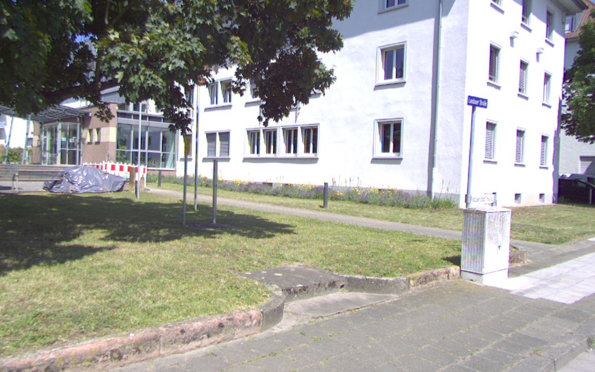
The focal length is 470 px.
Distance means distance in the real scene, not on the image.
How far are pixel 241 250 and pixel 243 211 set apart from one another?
738 cm

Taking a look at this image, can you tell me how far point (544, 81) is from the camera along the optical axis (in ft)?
79.2

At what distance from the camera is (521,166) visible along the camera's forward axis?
22.3 metres

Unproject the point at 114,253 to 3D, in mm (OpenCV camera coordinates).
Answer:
(-2437, 866, 5964)

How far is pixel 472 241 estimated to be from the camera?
22.3 ft

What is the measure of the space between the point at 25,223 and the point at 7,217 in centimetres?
170

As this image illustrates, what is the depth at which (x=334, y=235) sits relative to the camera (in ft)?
29.0

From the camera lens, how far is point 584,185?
3094 centimetres

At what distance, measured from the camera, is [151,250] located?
20.2ft

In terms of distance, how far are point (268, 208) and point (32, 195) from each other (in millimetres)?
8306

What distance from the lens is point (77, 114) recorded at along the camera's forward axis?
2936 cm

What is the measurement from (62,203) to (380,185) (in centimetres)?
1262

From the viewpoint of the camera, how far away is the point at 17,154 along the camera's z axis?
47.7m

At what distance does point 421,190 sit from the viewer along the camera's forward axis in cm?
1889

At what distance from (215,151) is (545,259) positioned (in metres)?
21.5

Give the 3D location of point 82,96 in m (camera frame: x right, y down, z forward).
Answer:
(-4.43, -1.77, 9.14)

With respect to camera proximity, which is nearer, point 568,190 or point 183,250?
point 183,250

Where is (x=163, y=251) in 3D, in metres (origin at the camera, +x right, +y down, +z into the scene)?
(-1.83, 0.85, 6.16)

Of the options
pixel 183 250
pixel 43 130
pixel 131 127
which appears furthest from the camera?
pixel 43 130

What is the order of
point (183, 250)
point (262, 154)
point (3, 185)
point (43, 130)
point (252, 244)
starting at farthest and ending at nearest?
point (43, 130), point (262, 154), point (3, 185), point (252, 244), point (183, 250)

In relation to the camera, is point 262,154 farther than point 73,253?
Yes

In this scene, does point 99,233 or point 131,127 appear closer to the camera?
point 99,233

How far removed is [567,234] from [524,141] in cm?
1178
